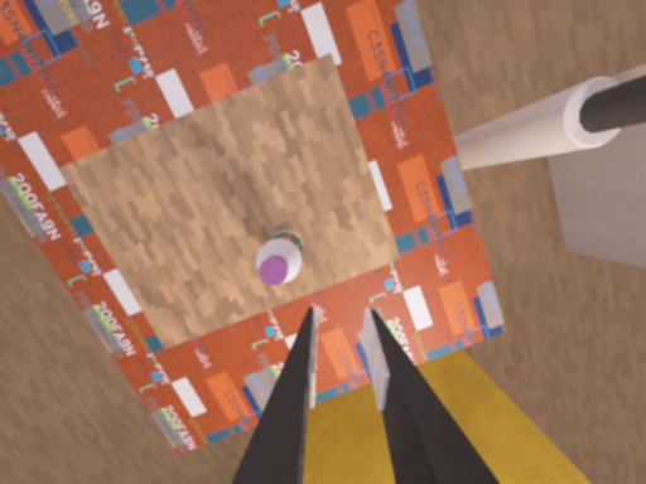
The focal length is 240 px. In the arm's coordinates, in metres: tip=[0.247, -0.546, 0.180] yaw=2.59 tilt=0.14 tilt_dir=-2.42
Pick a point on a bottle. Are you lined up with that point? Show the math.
Bottle: at (276, 264)
Spot straight below the gripper: (322, 234)
Offset right in the image ≈ -0.051 m
Offset up in the image ≈ -0.014 m
Image right, in the arm's axes = (cos(yaw), sin(yaw)) = (cos(2.59), sin(2.59)) = (-0.852, 0.524)
Image up, in the arm's axes = (-sin(yaw), cos(yaw)) = (-0.524, -0.852)
Move = offset right × image right + offset up × image up = -0.051 × (-0.852, 0.524) + (-0.014) × (-0.524, -0.852) = (0.051, -0.015) m
New position = tip + move = (0.247, -0.546) + (0.051, -0.015) = (0.298, -0.561) m
Distance to move = √(0.051² + (-0.015)²) = 0.053 m
Lined up (within 0.02 m)? 0.053 ≥ 0.02, so no
